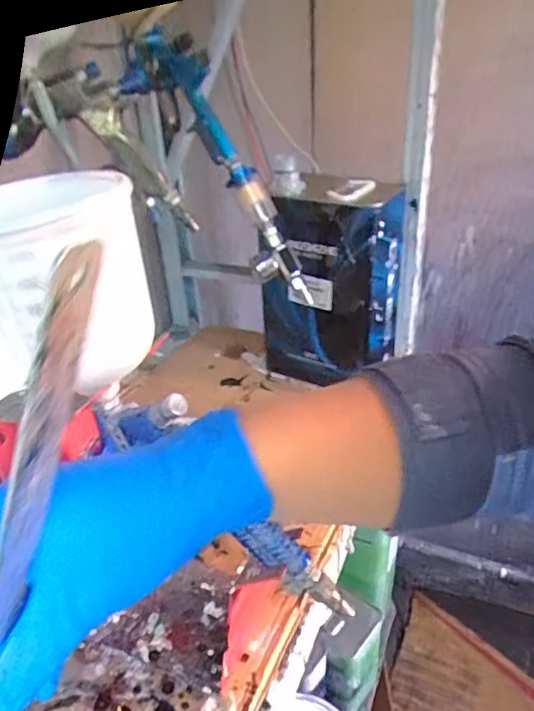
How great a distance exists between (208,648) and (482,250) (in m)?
1.239

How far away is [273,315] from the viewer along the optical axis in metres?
0.775

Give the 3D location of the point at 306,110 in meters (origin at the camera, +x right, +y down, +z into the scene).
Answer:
(0.094, -0.588, 1.354)

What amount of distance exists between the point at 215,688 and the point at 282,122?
97.2 centimetres

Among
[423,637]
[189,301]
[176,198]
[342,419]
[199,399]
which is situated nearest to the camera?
[342,419]

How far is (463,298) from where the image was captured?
148.7cm

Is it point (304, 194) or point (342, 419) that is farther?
point (304, 194)

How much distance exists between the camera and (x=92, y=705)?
415 mm

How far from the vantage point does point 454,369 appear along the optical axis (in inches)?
11.62

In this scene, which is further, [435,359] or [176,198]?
[176,198]

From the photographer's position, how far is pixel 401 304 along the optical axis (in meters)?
0.770

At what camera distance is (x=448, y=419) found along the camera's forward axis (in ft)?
0.906

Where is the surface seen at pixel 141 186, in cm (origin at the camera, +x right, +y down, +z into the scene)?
(-12.4, -16.8, 56.0)

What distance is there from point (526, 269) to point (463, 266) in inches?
5.86

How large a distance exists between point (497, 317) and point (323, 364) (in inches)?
36.26

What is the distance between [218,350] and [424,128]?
0.427 m

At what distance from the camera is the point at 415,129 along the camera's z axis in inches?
27.90

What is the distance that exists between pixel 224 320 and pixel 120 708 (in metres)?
0.935

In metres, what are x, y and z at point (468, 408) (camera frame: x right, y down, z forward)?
(0.101, 0.027, 0.282)

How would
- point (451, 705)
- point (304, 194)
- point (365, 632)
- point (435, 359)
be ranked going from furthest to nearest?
point (451, 705) → point (365, 632) → point (304, 194) → point (435, 359)

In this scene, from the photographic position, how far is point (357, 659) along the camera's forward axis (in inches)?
33.37

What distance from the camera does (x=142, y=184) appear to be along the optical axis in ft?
1.838

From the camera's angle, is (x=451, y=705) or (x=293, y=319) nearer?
(x=293, y=319)
